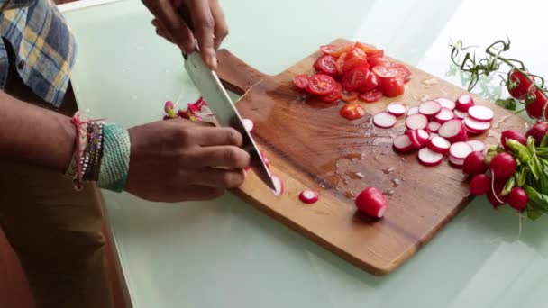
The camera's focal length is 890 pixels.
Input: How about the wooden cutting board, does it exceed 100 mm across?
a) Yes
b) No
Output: a) Yes
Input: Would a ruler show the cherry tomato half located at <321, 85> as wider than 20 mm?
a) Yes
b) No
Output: a) Yes
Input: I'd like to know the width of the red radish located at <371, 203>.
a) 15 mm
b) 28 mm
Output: b) 28 mm
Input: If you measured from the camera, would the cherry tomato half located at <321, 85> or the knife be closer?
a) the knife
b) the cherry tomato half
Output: a) the knife
